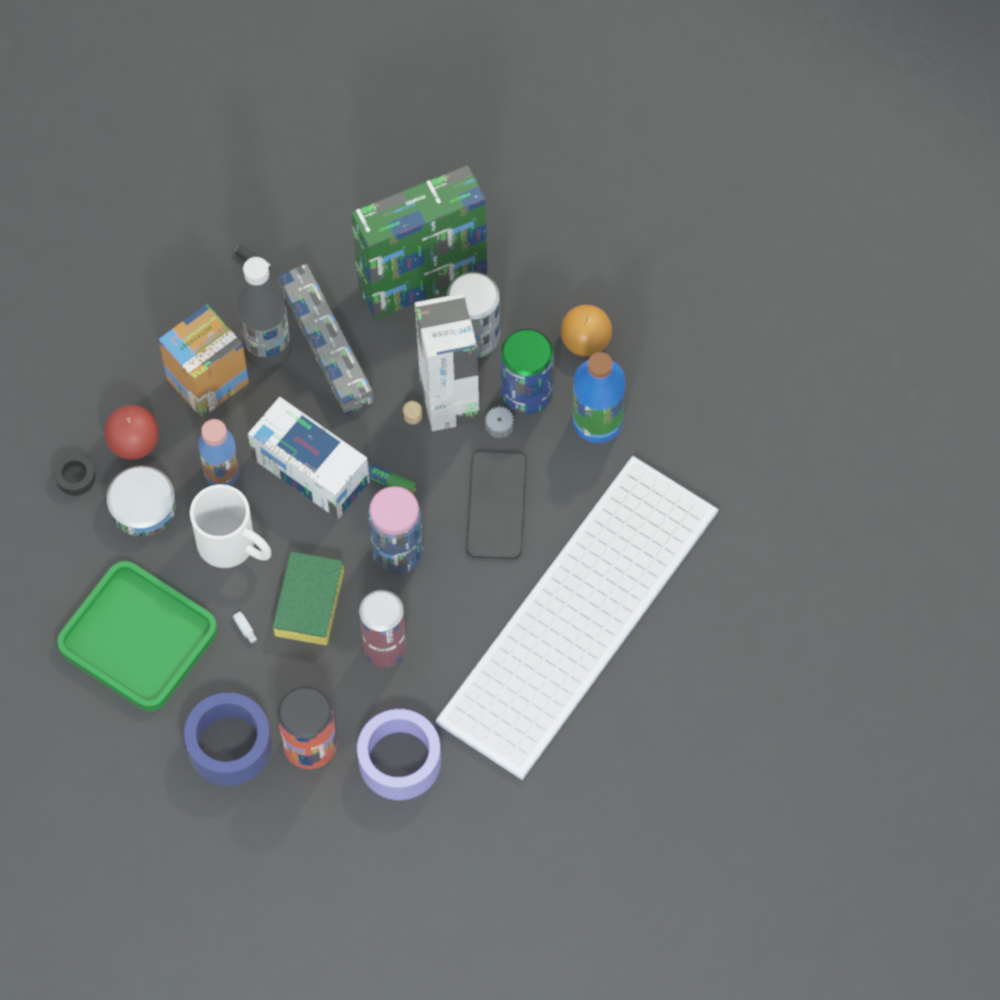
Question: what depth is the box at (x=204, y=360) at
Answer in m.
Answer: 4.67

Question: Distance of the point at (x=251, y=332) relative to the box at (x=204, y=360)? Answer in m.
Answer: 0.07

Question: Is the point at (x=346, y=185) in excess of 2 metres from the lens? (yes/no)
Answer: Yes.

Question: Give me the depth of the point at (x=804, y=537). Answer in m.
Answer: 4.70

